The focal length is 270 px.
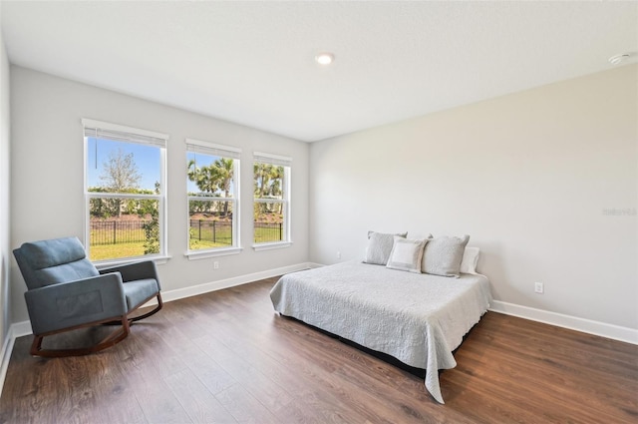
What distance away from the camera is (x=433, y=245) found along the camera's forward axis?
3248 mm

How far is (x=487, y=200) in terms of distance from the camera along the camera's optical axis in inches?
129

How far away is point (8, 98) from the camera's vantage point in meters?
2.39

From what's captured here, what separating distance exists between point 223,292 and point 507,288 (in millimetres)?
3616

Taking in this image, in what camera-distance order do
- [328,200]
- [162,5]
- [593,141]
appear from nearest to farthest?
[162,5] → [593,141] → [328,200]

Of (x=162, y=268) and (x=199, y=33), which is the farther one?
(x=162, y=268)

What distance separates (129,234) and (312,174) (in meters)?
3.17

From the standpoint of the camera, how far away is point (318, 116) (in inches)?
151

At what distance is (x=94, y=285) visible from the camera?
2.24 metres

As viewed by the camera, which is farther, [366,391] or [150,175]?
[150,175]

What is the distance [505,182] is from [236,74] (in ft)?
10.5

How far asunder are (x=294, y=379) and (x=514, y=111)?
3.55 metres

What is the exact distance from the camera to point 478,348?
236 cm

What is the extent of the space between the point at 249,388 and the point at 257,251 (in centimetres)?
282

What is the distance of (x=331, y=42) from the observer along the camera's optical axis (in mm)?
2148

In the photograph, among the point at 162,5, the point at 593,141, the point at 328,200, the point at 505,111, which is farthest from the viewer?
the point at 328,200

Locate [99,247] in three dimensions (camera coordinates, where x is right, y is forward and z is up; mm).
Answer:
(-2479, 3037, -405)

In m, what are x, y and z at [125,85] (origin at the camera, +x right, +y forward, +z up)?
(-2.11, 2.93, 1.38)

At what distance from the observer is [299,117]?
3.89 m

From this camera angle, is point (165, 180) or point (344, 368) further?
point (165, 180)

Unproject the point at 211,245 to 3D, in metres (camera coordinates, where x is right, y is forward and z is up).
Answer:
(-1.59, 4.01, -0.50)

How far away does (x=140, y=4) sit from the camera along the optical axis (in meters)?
1.78

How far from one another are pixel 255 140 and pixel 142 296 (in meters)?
2.81
